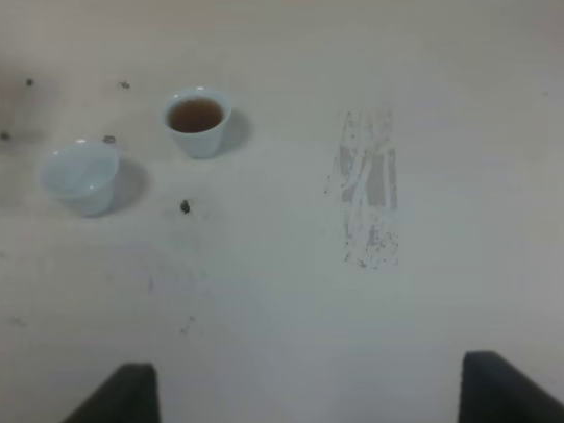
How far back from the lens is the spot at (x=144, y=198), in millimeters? roughly 495mm
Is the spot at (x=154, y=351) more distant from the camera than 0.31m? yes
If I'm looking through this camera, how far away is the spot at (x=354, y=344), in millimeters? roughly 415mm
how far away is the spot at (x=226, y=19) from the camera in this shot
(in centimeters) roughly 64.6cm
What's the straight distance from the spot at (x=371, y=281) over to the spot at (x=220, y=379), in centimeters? roughly 12.6cm
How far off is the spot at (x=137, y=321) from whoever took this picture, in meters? roughly 0.425m
